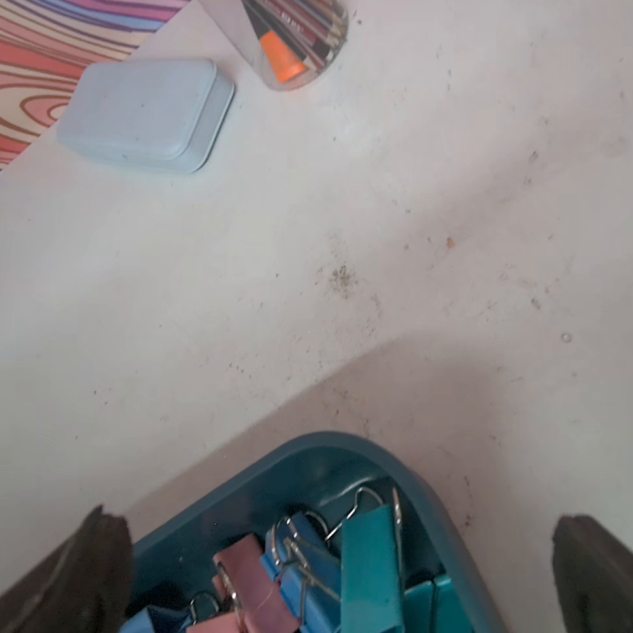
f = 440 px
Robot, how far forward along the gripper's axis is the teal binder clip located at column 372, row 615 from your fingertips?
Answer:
Roughly 38 mm
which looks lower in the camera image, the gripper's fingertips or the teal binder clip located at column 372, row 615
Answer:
The teal binder clip located at column 372, row 615
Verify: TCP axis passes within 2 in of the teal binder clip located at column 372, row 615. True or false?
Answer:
False
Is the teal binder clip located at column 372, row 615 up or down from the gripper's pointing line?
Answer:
Down
